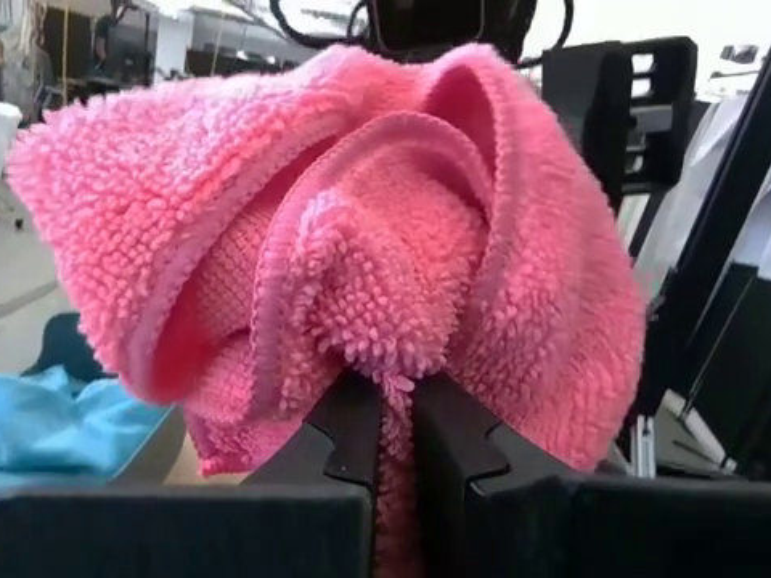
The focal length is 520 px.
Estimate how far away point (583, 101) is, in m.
0.183
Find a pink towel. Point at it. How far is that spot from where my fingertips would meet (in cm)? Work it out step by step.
Where the fingertips would meet: at (388, 384), depth ≈ 11.0 cm
Pink towel: at (384, 362), depth ≈ 9.0 cm
Ahead = object depth − fingertip depth = 9.0 − 11.0 = -2.0 cm
Right of the fingertips ≈ -0.3 cm
Down from the fingertips ≈ -0.7 cm
Straight-line distance = √(ahead² + right² + down²) = √((-2.0)² + (-0.3)² + (-0.7)²) = 2.1 cm
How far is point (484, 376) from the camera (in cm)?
10.1
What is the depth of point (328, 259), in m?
0.091
